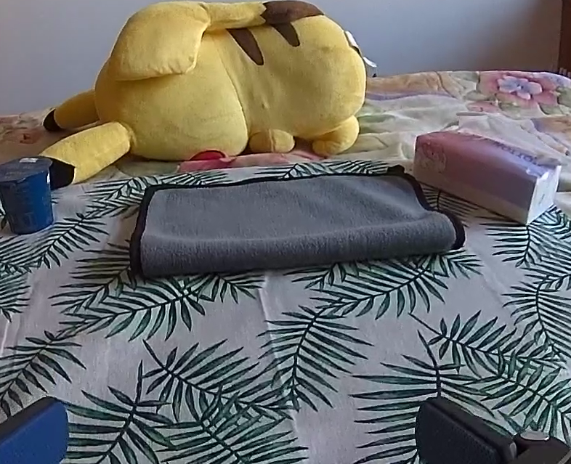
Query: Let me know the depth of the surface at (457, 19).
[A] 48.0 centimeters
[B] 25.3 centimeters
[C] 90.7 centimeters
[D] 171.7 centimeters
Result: D
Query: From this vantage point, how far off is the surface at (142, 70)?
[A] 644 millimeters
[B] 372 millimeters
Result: A
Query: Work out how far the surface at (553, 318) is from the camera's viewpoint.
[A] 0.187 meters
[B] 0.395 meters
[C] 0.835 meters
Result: B
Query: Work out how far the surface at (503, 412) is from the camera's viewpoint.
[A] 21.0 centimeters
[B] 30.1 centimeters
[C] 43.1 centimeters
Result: B
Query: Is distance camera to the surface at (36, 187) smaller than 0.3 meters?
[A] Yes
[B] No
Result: B
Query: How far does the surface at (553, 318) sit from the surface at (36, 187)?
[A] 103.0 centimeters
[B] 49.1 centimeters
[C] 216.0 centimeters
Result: B
